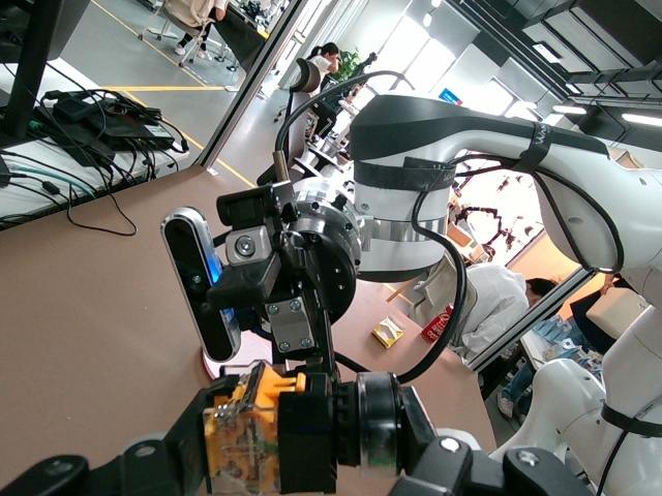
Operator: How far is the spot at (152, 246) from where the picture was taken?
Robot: 90.4 centimeters
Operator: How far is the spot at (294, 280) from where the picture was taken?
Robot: 27.8 centimeters
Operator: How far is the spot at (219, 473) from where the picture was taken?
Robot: 12.9 centimeters
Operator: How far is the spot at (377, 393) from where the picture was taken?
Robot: 14.2 centimeters
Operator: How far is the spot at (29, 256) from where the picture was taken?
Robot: 68.1 centimeters
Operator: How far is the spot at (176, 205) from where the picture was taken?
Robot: 109.6 centimeters
